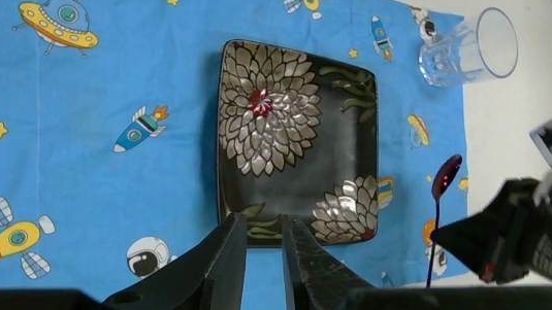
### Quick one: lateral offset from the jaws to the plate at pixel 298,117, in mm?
29mm to the right or so.

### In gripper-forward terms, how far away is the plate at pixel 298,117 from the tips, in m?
About 0.229m.

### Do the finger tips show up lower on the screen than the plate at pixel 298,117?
Yes.

